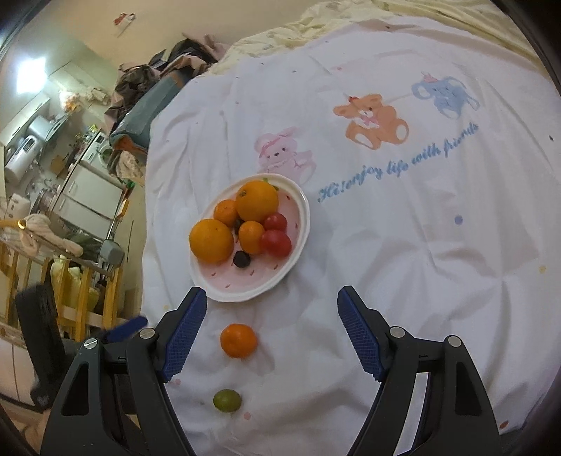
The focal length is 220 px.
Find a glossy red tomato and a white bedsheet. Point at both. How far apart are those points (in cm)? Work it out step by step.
Glossy red tomato: at (275, 242), depth ~ 25.0 cm
White bedsheet: at (441, 225), depth ~ 18.1 cm
Offset across the image ~ 17.9 cm
Depth offset = 25.0 - 18.1 = 6.9 cm
Distance = sqrt(offset across the image**2 + depth offset**2) = sqrt(17.9**2 + 6.9**2) = 19.2 cm
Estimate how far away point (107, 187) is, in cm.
205.3
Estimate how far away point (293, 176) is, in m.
0.31
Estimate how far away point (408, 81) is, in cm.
25.8
